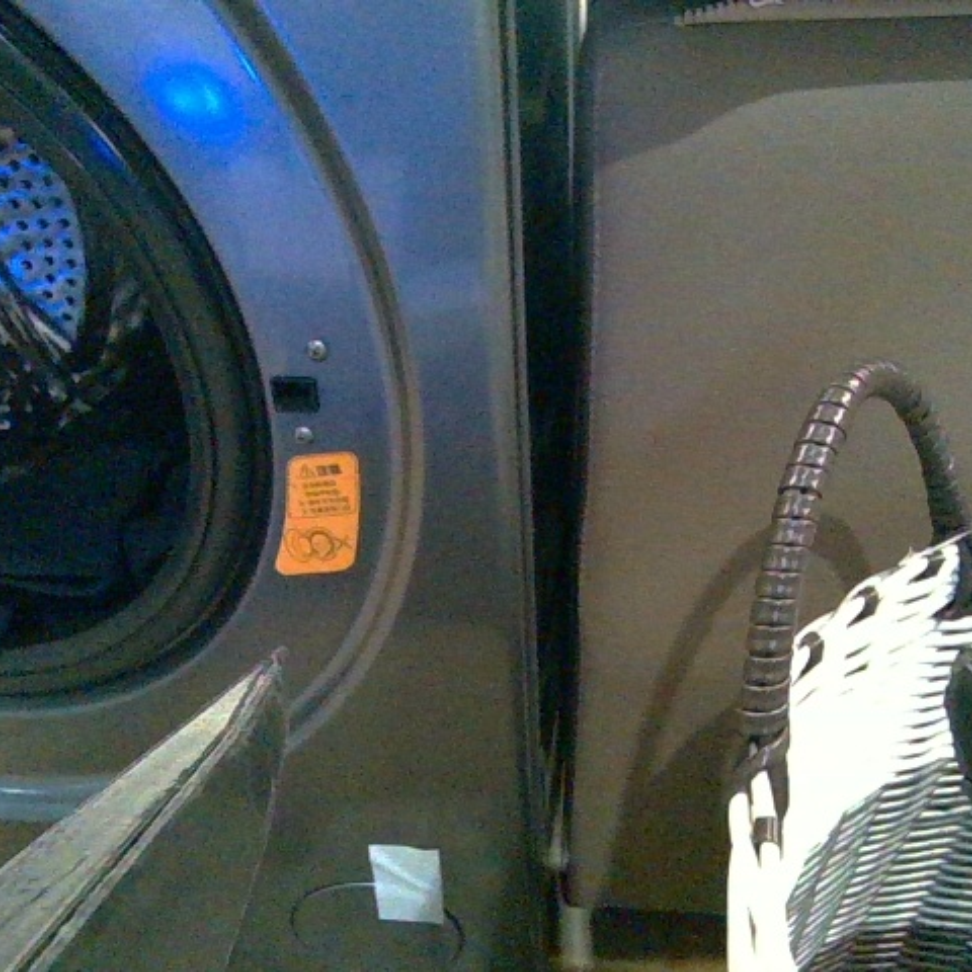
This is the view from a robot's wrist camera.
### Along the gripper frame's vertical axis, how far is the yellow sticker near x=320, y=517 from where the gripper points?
Down 11.1 centimeters.

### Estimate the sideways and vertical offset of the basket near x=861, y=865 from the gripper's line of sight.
Right 14.9 centimeters; down 27.3 centimeters.

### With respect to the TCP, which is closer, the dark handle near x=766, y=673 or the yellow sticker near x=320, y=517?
The dark handle.

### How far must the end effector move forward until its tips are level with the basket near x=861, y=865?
16.6 centimeters.

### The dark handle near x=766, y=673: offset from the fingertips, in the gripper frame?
Right 5.1 centimeters; down 6.9 centimeters; forward 7.6 centimeters.

